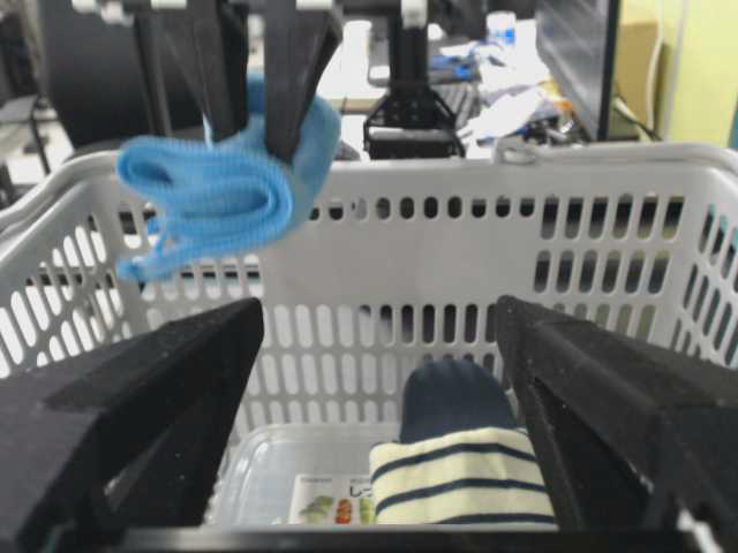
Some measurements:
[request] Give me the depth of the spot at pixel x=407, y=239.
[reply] 43.2 centimeters.
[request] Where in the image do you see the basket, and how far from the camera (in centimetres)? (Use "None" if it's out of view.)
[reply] x=461, y=186, 41.4 centimeters
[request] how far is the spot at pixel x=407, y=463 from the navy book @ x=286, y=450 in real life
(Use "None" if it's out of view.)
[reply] None
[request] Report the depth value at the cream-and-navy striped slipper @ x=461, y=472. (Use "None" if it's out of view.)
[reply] 33.5 centimeters.
